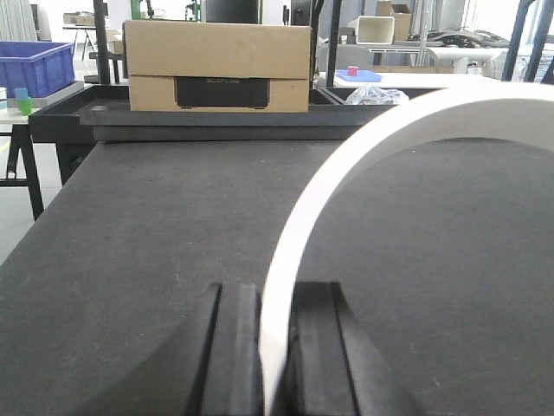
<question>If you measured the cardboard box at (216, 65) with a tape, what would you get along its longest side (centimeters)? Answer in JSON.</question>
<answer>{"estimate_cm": 44.4}</answer>
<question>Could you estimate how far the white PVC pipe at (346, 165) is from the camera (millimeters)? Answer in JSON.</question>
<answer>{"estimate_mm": 123}</answer>
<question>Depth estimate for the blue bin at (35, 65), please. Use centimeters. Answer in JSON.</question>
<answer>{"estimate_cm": 155.0}</answer>
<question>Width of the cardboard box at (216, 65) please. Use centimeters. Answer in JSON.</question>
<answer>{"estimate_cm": 20.9}</answer>
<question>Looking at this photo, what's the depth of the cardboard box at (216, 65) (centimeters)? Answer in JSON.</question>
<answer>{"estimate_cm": 105.7}</answer>
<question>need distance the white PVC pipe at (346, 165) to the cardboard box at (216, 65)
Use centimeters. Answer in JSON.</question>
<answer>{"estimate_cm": 99.0}</answer>
